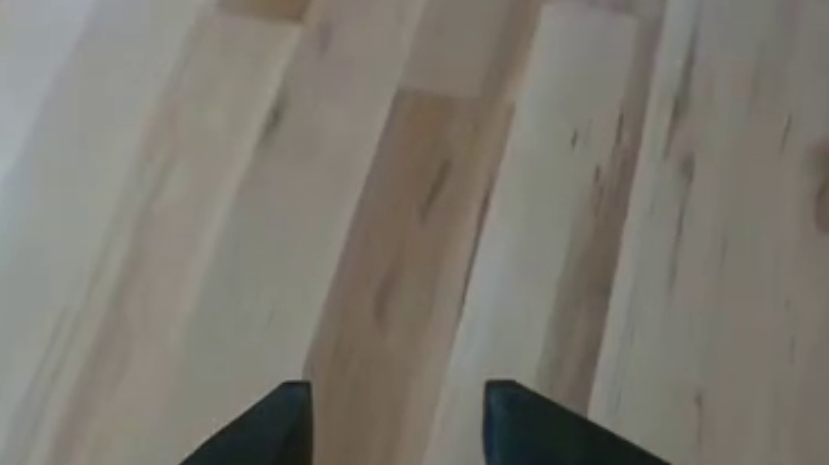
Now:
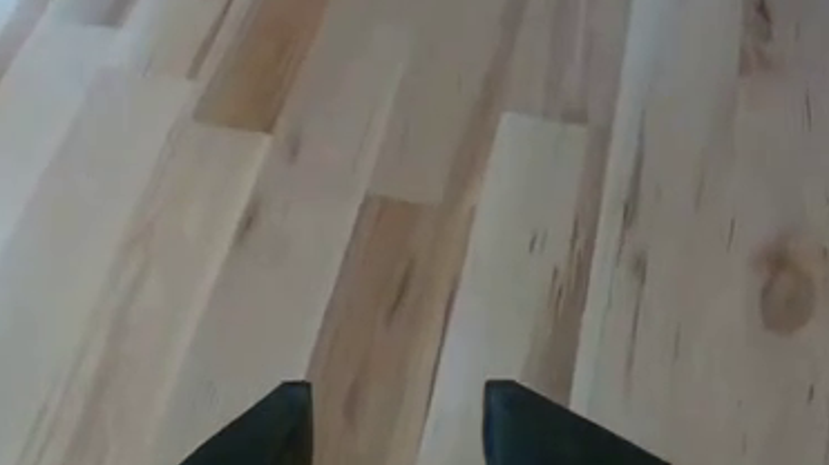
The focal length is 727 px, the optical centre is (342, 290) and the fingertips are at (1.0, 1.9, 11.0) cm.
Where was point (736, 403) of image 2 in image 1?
[785, 308]
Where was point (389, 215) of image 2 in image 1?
[424, 109]
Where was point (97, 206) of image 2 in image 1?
[118, 100]
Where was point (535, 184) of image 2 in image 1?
[578, 78]
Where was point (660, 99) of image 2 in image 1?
out of view
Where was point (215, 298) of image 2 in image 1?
[242, 195]
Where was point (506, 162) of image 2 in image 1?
[548, 56]
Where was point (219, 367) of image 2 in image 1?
[247, 267]
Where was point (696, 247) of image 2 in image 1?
[749, 144]
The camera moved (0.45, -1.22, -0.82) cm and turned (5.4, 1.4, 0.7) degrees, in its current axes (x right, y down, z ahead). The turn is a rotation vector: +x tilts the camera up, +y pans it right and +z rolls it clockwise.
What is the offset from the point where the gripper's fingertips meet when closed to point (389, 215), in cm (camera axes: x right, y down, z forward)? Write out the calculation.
In image 1: (424, 109)
Lens distortion: small
With the camera's turn undone = (424, 109) rotated by (-5.4, -1.4, -0.7) degrees = (403, 180)
Disparity in y = 180 - 215 = -35 px
Pixels from centre = 180 - 290 = -110 px
Depth = (focal length × move down - pixels from centre × move ahead) / disparity = (727 × (-1.22) - (-110) × (-0.82)) / (-35) = (-886.94 - 90.2) / (-35) = -977.14 / (-35) = 27.9 cm
Right of the camera = (x - centre x) × depth / focal length = (389 - 342) × 27.9 / 727 = 1.8 cm
Down from the camera = (y - centre y) × depth / focal length = (215 - 290) × 27.9 / 727 = -2.9 cm
Offset = (right, down, depth) - fingertips = (1.8, -2.9, 27.9) - (1.0, 1.9, 11.0) = (0.8, -4.8, 16.9) cm
Between the fingers? no
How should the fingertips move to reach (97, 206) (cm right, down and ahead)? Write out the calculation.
In image 1: (118, 100)
Lens distortion: small
With the camera's turn undone = (118, 100) rotated by (-5.4, -1.4, -0.7) degrees = (101, 173)
Disparity in y = 173 - 206 = -33 px
Pixels from centre = 173 - 290 = -117 px
Depth = (focal length × move down - pixels from centre × move ahead) / disparity = (727 × (-1.22) - (-117) × (-0.82)) / (-33) = (-886.94 - 95.94) / (-33) = -982.88 / (-33) = 29.8 cm
Right of the camera = (x - centre x) × depth / focal length = (97 - 342) × 29.8 / 727 = -10.0 cm
Down from the camera = (y - centre y) × depth / focal length = (206 - 290) × 29.8 / 727 = -3.4 cm
Offset = (right, down, depth) - fingertips = (-10.0, -3.4, 29.8) - (1.0, 1.9, 11.0) = (-11.0, -5.3, 18.8) cm
Between the fingers? no
